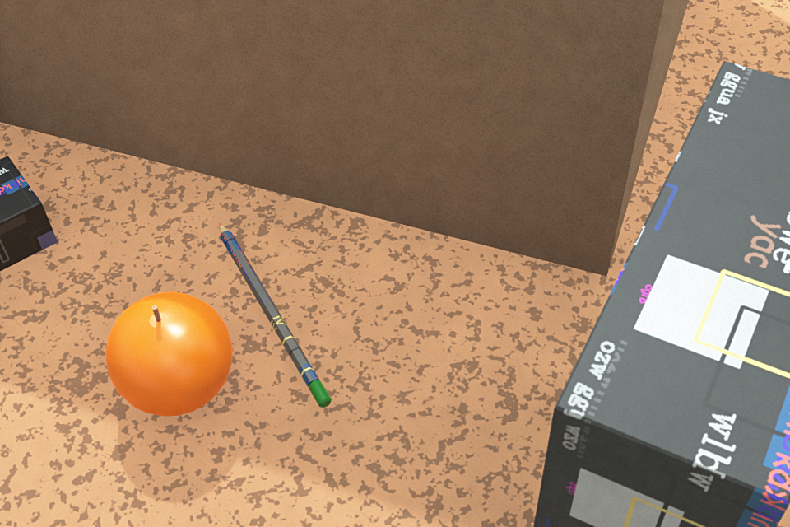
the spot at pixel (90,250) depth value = 622 mm
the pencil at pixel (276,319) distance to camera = 579 mm
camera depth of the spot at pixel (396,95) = 552 mm
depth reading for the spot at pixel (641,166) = 654 mm
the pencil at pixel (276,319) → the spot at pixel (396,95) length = 135 mm
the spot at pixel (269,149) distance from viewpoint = 619 mm
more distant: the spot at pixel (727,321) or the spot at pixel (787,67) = The spot at pixel (787,67)
